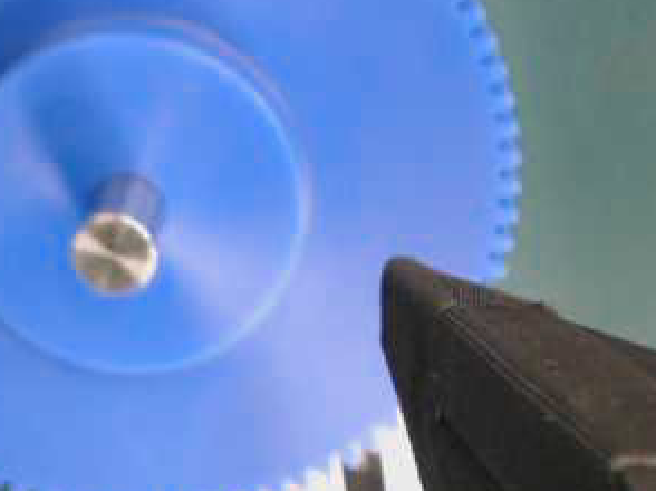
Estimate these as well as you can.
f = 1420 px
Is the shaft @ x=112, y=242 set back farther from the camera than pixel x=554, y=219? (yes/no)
No.
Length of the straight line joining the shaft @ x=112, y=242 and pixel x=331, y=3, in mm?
Approx. 44 mm.
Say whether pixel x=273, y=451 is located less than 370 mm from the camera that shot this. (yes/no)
Yes.
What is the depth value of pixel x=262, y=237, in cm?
Approx. 19.9 cm.
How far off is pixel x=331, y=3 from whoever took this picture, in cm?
Approx. 19.3 cm.
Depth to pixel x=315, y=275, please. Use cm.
Approx. 20.7 cm.
